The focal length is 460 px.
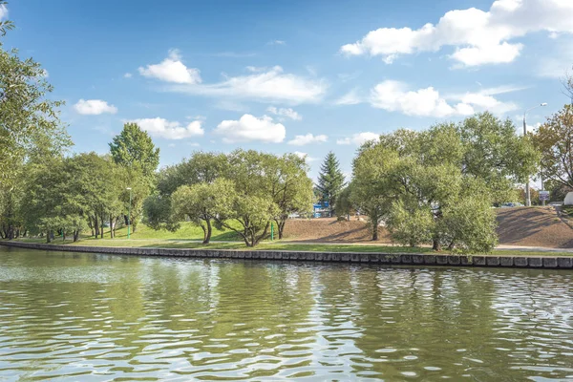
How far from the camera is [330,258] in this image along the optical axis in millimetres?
41875

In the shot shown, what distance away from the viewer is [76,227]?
68375 millimetres

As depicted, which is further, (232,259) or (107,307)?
(232,259)

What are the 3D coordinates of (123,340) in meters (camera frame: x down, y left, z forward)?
(4.34, 4.73, 13.35)

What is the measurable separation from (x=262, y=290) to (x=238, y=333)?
32.0 feet

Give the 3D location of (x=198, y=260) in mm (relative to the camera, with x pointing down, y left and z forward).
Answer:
(6971, 8894, 46250)

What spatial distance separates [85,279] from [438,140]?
33.8 metres

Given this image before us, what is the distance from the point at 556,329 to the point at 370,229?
4776 centimetres

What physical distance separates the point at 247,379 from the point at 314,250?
35755mm

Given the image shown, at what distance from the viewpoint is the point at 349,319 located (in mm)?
16359

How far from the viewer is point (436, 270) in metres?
33.3

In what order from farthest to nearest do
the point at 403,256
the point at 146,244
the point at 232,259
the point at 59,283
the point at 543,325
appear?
the point at 146,244 > the point at 232,259 > the point at 403,256 > the point at 59,283 > the point at 543,325

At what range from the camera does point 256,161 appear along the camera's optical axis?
61844 millimetres

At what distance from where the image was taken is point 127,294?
22812 mm

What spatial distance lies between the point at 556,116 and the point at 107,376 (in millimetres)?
62358

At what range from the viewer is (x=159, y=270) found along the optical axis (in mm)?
35375

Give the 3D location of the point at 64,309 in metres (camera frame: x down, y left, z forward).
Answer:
(4.82, 9.01, 18.64)

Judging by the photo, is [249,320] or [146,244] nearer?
[249,320]

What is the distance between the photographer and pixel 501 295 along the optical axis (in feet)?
71.3

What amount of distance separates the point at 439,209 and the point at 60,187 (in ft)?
187

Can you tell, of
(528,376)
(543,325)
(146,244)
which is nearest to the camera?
(528,376)

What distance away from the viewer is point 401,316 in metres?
16.9

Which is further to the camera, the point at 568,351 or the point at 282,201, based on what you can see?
the point at 282,201
